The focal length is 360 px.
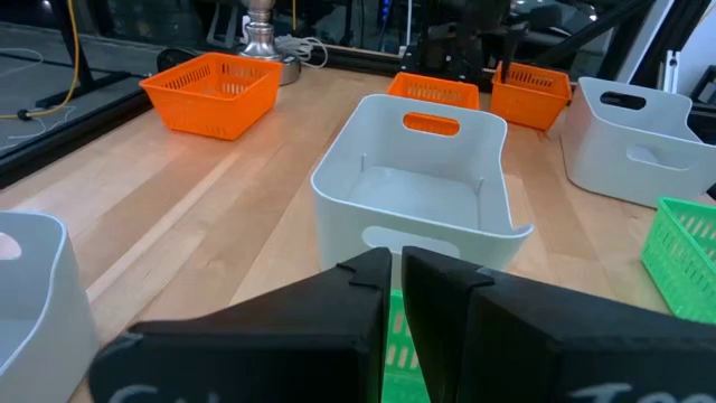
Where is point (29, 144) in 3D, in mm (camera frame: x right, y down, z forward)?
(-328, -60, 354)

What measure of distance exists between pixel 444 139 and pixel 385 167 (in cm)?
7.3

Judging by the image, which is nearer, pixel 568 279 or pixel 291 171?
pixel 568 279

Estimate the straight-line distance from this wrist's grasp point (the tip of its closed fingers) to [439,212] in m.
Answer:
0.250

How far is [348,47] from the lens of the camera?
2.436ft

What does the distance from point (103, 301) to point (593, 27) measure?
2.710 ft

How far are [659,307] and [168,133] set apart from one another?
0.514 m

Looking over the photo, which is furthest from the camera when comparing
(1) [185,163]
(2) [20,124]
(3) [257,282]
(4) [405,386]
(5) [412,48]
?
(2) [20,124]

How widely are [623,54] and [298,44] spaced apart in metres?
0.653

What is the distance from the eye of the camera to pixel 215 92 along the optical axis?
1.742 feet

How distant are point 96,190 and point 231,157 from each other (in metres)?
0.128

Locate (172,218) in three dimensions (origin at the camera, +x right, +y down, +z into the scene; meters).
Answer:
(-0.160, 0.012, 0.307)

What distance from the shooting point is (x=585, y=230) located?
35.5 centimetres

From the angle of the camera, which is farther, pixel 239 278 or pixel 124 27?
pixel 124 27

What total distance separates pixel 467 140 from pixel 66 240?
1.075 feet

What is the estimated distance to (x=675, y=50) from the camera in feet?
1.919

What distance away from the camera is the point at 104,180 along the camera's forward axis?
34.2cm

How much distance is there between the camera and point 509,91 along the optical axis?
1.760 ft

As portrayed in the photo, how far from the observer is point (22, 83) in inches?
101.95

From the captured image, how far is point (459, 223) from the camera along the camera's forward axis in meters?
0.341

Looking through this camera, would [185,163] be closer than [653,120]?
Yes

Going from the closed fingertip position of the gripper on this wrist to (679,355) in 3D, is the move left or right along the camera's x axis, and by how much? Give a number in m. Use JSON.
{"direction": "right", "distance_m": 0.021}

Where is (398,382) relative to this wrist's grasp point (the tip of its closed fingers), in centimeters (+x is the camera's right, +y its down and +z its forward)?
(1.0, 7.6, 8.3)

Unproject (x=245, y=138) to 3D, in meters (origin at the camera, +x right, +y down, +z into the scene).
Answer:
(-0.141, -0.082, 0.441)

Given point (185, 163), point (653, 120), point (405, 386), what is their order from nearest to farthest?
point (405, 386) < point (185, 163) < point (653, 120)

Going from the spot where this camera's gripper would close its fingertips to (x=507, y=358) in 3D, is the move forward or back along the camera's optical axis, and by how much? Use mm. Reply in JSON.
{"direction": "back", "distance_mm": 63}

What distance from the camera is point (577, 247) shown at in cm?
33.0
